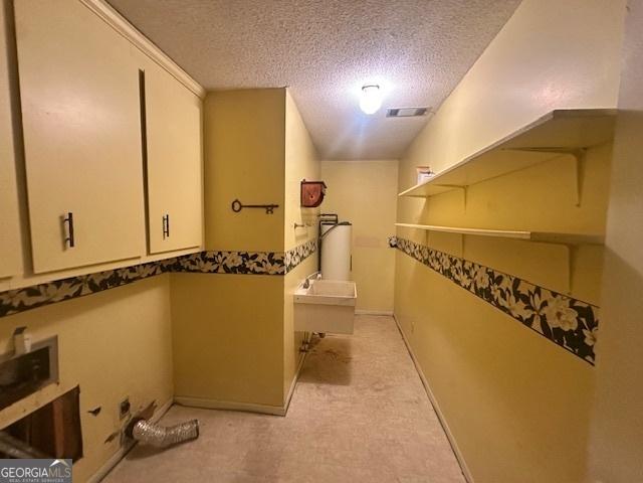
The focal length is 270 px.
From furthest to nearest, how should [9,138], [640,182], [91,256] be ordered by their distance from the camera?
[91,256]
[9,138]
[640,182]

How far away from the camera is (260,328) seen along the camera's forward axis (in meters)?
1.90

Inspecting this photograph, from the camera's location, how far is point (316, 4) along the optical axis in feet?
3.59

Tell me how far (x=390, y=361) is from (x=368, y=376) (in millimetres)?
369

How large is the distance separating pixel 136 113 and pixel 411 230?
251cm

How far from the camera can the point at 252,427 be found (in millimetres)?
1798

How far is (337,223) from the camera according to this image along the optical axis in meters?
3.71

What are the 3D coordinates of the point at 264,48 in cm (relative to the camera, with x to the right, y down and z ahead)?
(-29, -99, 138)

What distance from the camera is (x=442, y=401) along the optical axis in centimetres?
183

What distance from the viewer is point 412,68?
1.55 m

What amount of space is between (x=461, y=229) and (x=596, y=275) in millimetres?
509

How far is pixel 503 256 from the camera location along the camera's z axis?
1178 mm

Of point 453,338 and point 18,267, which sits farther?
point 453,338

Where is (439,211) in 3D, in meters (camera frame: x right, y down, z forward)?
(0.89, -0.22, 2.01)

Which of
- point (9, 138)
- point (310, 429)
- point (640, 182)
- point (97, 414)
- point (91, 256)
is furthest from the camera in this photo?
point (310, 429)

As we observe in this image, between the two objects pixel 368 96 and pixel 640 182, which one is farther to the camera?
pixel 368 96

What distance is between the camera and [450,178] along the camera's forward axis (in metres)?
1.40

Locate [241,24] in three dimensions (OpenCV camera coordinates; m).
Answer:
(-0.36, -0.99, 1.22)

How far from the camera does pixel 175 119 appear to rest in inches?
61.1

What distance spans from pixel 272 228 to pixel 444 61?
4.63 ft

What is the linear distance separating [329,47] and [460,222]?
123 centimetres

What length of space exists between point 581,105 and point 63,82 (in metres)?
1.68

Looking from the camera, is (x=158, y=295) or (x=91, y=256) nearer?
(x=91, y=256)
